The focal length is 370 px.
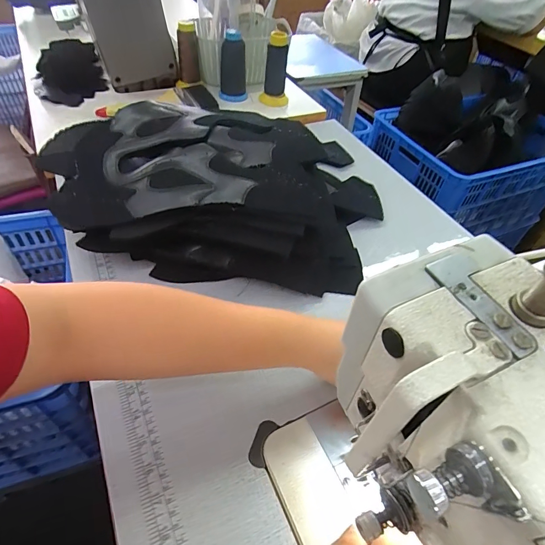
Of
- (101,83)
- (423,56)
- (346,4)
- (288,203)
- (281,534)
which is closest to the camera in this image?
(281,534)

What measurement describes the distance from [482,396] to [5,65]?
1.546m

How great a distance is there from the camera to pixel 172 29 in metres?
1.454

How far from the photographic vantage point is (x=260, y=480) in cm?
31.7

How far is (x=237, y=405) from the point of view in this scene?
0.361m

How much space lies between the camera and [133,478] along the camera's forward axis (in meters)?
0.313

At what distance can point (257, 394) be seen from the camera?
370 millimetres

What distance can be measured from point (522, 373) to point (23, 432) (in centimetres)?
67.7

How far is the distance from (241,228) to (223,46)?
0.524 metres

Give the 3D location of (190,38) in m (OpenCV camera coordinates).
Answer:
(-0.168, -0.481, 0.757)

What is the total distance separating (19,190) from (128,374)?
872 millimetres

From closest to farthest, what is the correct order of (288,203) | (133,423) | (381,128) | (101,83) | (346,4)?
(133,423) → (288,203) → (101,83) → (381,128) → (346,4)

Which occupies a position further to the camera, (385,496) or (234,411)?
(234,411)

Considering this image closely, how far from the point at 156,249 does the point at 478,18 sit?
59.98 inches

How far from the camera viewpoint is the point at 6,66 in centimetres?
116.3

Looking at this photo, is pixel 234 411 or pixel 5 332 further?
pixel 234 411

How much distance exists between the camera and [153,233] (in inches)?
15.42

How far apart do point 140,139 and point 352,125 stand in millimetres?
834

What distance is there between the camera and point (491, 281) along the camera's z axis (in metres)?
0.172

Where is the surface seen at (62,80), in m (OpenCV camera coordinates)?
(-0.429, -0.392, 0.752)

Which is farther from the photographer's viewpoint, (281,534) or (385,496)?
(281,534)

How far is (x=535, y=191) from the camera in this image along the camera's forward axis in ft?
4.026

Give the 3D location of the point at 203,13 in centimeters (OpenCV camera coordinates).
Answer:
(-14.9, -56.2, 80.1)
